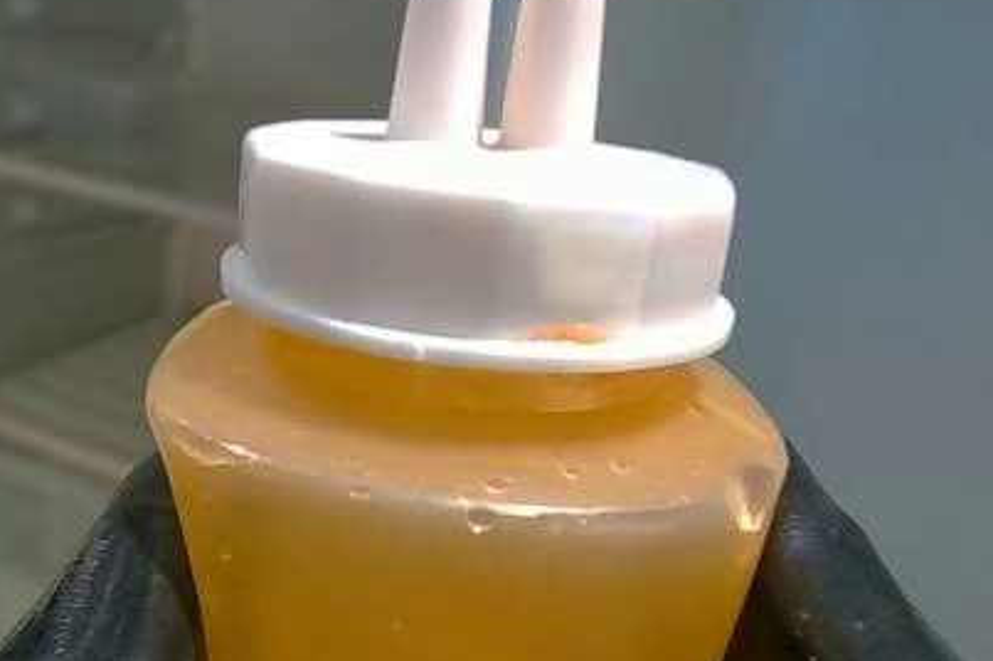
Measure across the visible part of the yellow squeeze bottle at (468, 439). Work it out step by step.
Actual size ≈ 4.3 cm
Edge pixels: (168, 463), (767, 417)
Size in the image = √((767 - 168)² + (463 - 417)²) = 601 px
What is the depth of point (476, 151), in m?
0.065
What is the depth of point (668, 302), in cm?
6.4
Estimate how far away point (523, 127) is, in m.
0.067
